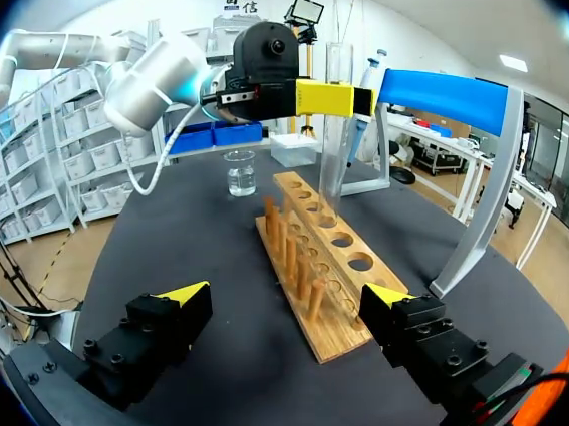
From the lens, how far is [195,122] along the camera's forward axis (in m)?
1.997

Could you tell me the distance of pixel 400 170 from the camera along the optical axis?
5.601 ft

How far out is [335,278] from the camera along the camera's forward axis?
23.6 cm

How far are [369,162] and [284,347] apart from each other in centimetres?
303.5

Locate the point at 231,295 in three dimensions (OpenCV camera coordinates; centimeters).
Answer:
(-6.3, 9.8, 23.3)

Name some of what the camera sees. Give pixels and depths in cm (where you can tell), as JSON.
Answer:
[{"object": "tube", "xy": [332, 127], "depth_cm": 15.2}, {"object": "beaker", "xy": [241, 172]}]

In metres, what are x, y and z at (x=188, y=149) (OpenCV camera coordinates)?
(-0.814, -0.531, 1.602)

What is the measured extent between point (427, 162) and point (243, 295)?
11.016 feet

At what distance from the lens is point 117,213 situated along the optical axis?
1629 mm

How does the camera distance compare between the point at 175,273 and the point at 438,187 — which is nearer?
the point at 175,273

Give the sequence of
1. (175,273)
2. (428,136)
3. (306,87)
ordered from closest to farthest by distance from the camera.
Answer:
(306,87)
(175,273)
(428,136)

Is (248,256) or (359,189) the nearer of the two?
(248,256)

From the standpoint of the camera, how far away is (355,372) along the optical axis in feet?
0.485

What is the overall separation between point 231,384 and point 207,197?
372 millimetres

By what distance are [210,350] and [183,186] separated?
0.423 meters

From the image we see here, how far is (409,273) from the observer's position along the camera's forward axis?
247 millimetres

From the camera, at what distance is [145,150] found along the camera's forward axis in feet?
5.153

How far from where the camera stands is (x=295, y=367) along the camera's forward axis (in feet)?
0.521
